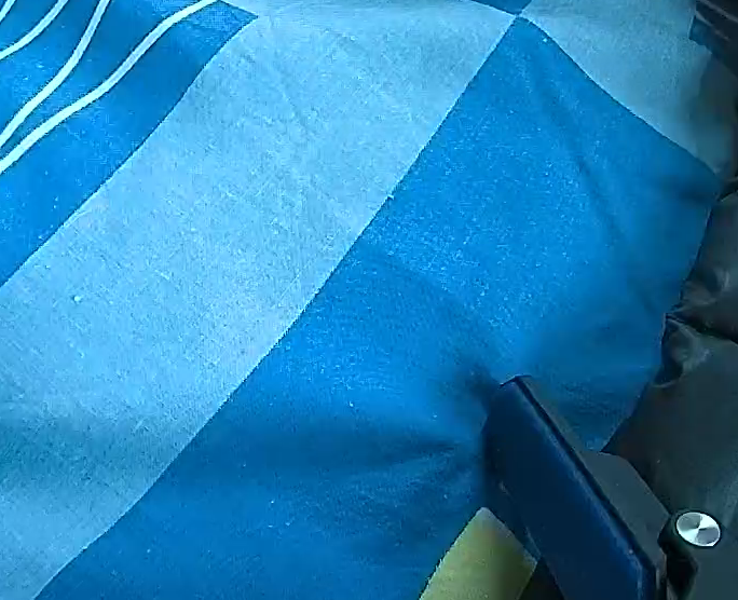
> Which one is more in the foreground, point (568, 190) or point (704, 500)?
Point (704, 500).
> Let me know the depth of point (599, 267). I need it in cm.
12.7 centimeters.
> how far away is point (45, 42) from the camera in this shot
I need it in cm.
12.1 centimeters.
> Please tell me the depth of point (194, 432) as seen from the camera. I need it in cm.
10.1 centimeters.
> I need to know which is nearer the camera, point (644, 392) or point (439, 83).
Point (644, 392).
